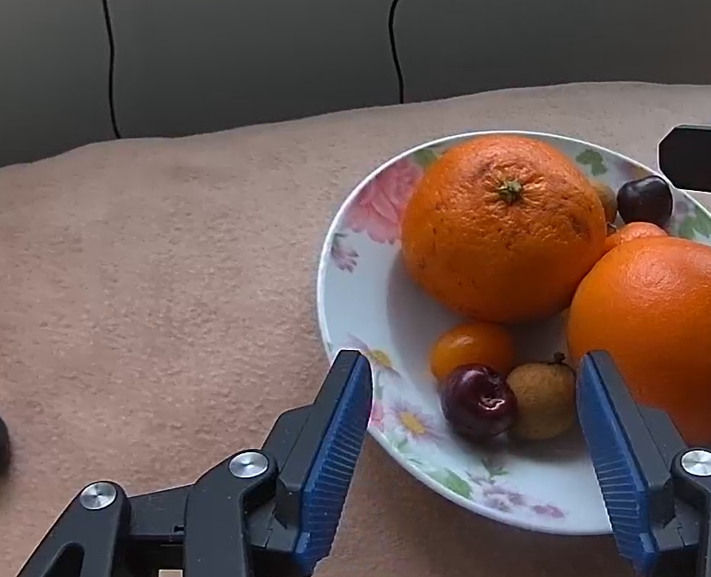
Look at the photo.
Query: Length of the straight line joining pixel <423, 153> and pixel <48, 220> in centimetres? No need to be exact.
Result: ~19 cm
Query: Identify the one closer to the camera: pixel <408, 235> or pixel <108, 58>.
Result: pixel <408, 235>
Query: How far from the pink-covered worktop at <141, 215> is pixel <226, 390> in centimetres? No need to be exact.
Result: ~10 cm
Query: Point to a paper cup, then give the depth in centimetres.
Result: no paper cup in this image
